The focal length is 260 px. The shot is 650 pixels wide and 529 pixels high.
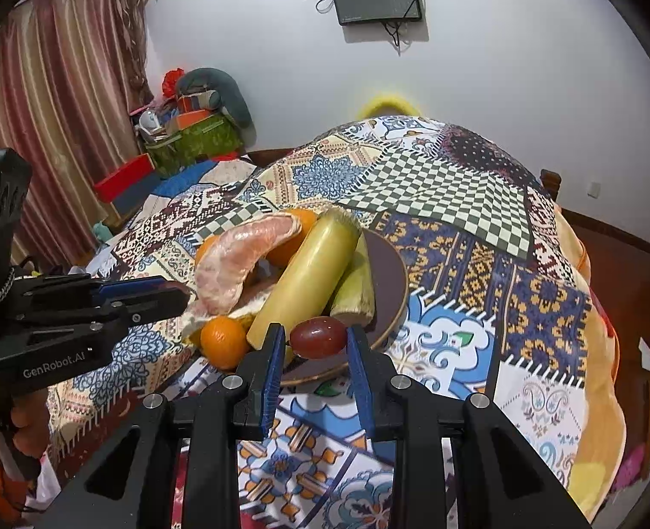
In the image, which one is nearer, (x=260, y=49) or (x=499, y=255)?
(x=499, y=255)

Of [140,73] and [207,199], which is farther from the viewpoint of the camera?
[140,73]

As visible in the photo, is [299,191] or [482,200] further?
[299,191]

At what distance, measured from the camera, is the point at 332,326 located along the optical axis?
118 mm

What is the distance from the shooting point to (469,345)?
0.559 ft

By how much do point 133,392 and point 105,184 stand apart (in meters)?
1.059

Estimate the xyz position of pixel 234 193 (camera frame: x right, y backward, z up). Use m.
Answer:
(-0.152, -0.417, 0.120)

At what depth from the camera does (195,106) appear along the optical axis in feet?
4.285

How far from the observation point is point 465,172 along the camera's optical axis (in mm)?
393

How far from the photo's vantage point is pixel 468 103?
3.178ft

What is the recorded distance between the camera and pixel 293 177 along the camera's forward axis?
0.431 m

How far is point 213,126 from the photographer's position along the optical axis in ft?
4.514

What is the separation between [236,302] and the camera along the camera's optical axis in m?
0.194

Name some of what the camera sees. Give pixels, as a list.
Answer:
- curtain (55, 113)

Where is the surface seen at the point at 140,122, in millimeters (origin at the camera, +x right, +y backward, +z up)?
(-1282, -1334, 1015)

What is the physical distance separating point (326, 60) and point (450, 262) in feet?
4.452

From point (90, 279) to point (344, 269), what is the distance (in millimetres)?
186

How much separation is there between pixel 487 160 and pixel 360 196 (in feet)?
0.922
